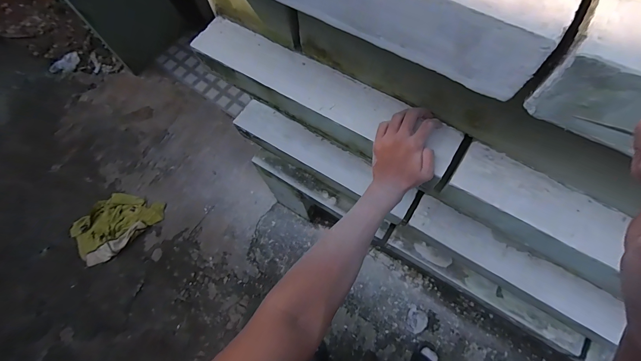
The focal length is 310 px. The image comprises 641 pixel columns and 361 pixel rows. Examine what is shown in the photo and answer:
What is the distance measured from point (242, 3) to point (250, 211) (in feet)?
3.860

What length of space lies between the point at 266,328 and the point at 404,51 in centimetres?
31.8

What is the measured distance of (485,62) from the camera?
26.4 centimetres

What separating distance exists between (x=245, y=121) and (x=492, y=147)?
2.031 ft

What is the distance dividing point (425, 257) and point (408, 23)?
32.93 inches

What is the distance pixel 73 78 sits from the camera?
1915 mm

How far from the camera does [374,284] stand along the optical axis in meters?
1.403

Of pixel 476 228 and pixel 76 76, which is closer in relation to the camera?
pixel 476 228

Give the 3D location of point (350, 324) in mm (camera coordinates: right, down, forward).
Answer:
(135, 640, 1357)

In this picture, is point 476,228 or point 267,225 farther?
point 267,225

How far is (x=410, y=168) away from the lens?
46.4cm

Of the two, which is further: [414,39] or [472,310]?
[472,310]

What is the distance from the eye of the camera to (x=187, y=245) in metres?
1.519

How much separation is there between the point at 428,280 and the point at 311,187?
29.53 inches

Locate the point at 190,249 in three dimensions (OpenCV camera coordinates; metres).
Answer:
(-0.640, 0.341, 1.508)

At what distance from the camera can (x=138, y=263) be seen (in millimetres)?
1458

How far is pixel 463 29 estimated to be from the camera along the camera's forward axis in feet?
0.817

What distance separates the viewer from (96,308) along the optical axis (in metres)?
1.379

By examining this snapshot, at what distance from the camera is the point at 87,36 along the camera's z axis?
6.533 feet

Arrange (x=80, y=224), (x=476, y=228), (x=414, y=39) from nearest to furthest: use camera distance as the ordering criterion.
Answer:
(x=414, y=39) → (x=476, y=228) → (x=80, y=224)

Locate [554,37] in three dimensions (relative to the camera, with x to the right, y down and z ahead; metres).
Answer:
(0.167, -0.102, 0.219)

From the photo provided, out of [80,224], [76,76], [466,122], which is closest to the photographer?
[466,122]

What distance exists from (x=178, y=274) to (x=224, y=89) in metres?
1.078
